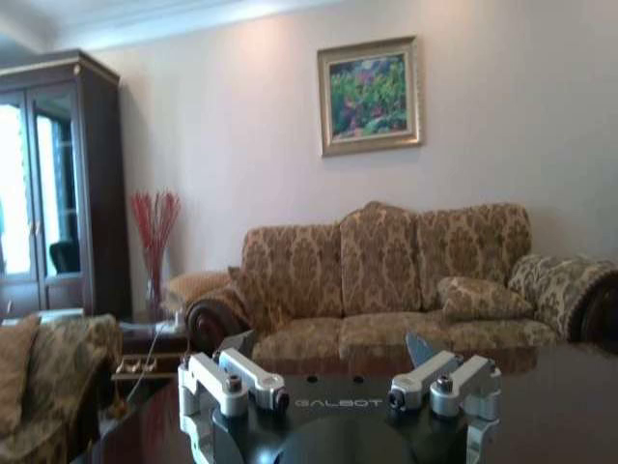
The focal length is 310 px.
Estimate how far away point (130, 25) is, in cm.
273.2
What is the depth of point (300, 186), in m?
2.570
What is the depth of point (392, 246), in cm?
217.2
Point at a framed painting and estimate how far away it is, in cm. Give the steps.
Position in the image: (370, 94)
Edge pixels: (320, 99), (419, 93)
Apparent size = sqrt((419 - 320)^2 + (99 - 93)^2) = 99 px
Physical size ≈ 76.7 cm
Distance from the camera = focal length * physical size / apparent size = 310 * 76.7 / 99 = 240.2 cm
